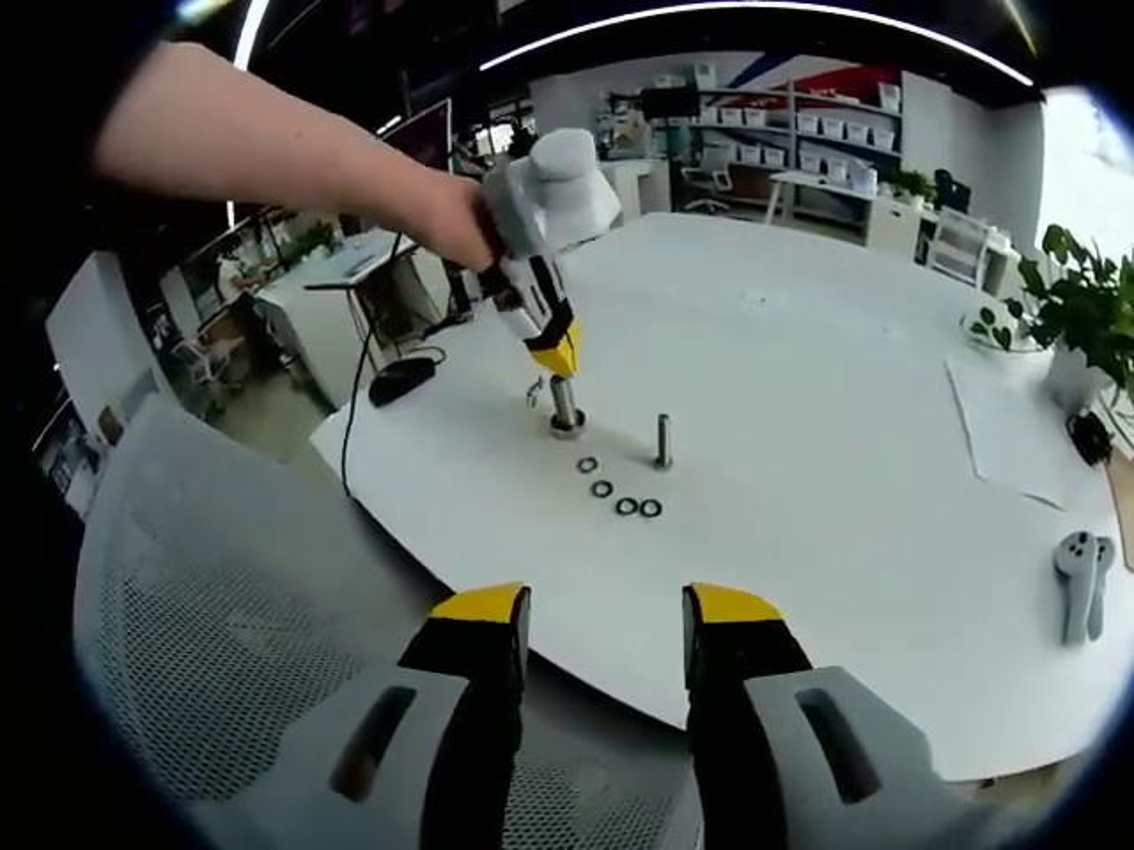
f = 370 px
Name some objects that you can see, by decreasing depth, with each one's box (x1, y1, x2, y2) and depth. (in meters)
white chair: [682, 145, 735, 214], 4.020 m
black computer mouse: [369, 358, 436, 407], 0.494 m

